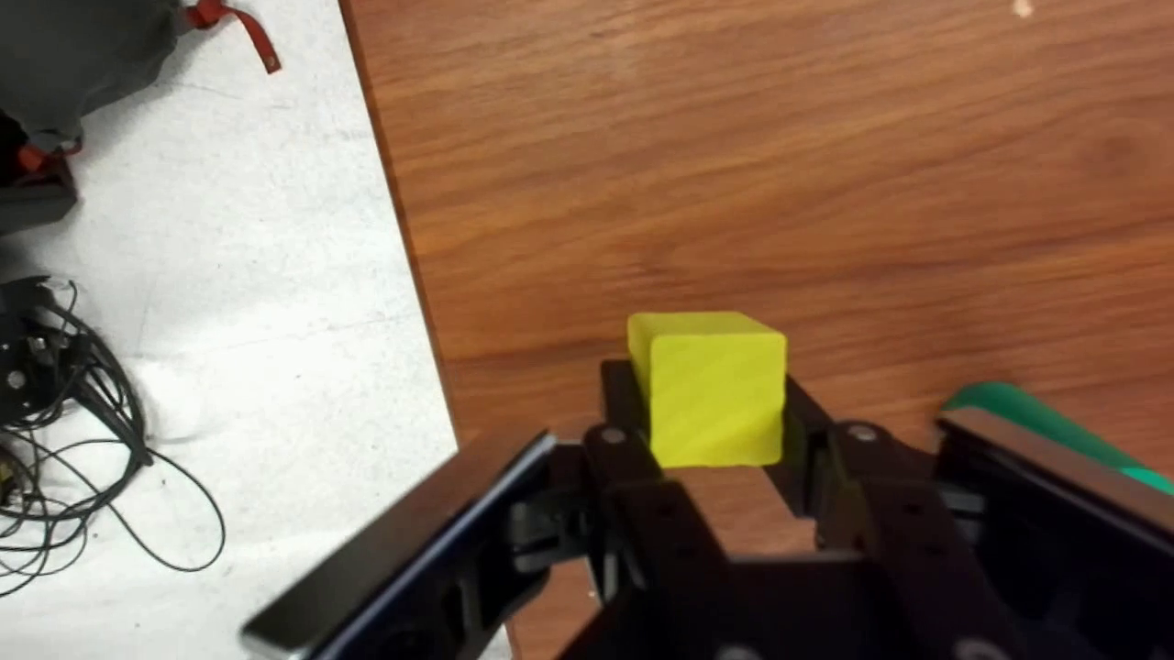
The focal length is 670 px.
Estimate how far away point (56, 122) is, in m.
0.842
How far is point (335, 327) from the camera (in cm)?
97.1
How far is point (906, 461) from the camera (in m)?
0.121
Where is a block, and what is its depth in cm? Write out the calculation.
Position in the image: (707, 354)
Opposite edges: (641, 390), (783, 387)
Span in pixels = sqrt((783 - 641)**2 + (390 - 387)**2) = 142 px
Actual span ~ 3.0 cm
Depth = focal length * actual span / span in pixels = 670 * 3.0 / 142 = 14.2 cm
